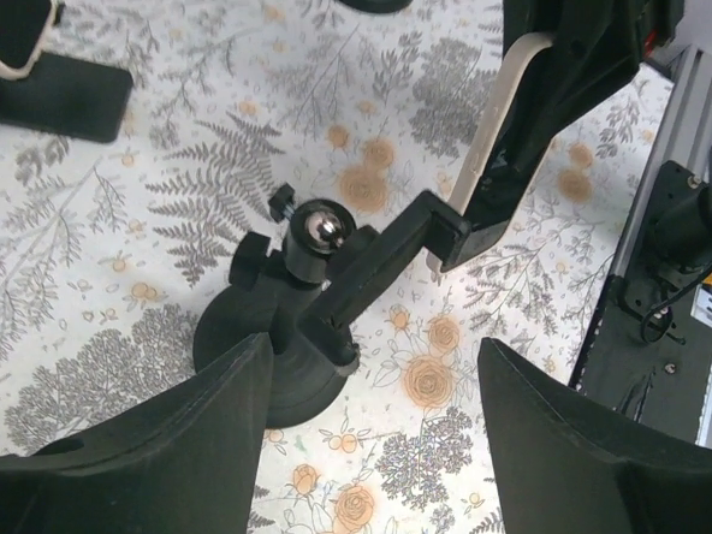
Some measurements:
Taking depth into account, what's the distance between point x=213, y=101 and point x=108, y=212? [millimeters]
131 millimeters.

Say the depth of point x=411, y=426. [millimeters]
383 millimeters.

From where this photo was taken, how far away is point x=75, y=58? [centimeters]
43.0 centimeters.

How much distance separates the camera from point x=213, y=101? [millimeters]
452 millimeters.

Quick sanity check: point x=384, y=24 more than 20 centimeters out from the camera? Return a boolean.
True

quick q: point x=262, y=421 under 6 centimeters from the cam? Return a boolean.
False

